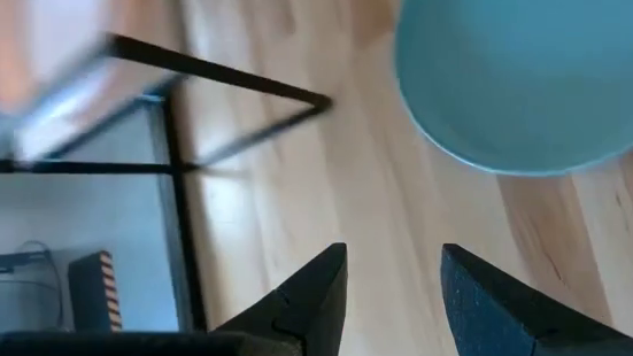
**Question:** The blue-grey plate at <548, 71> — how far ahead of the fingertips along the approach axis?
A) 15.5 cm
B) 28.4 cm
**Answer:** A

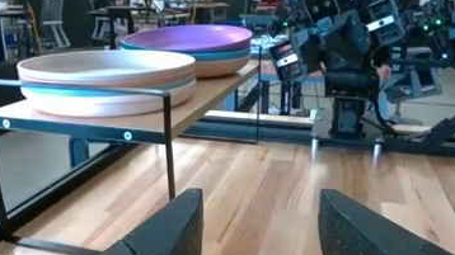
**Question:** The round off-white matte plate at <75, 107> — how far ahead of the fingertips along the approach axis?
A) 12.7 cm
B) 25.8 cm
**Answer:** B

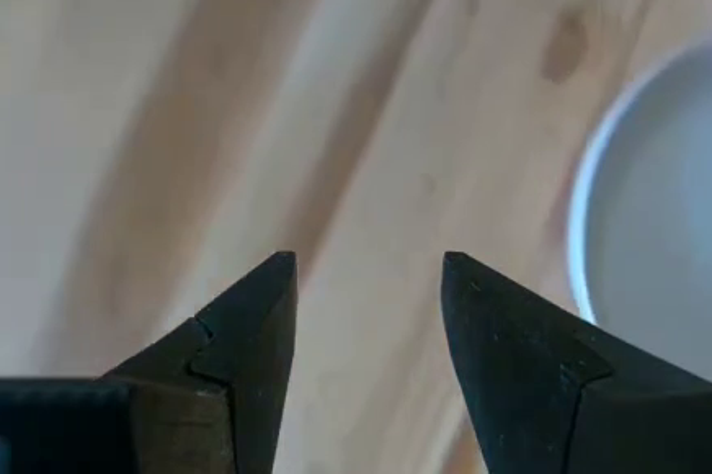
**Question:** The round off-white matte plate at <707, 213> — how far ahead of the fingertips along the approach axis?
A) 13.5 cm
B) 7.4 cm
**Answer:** A

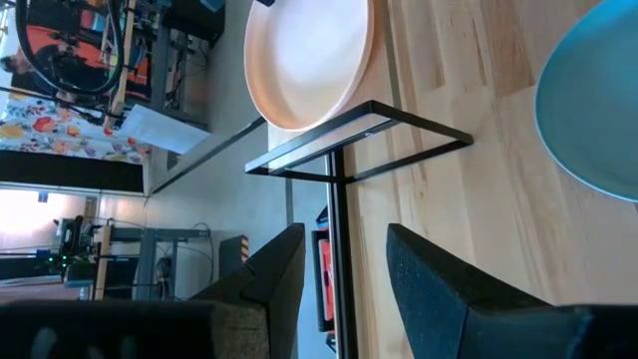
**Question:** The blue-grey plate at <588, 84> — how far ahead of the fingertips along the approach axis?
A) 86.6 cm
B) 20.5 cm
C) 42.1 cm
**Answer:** B

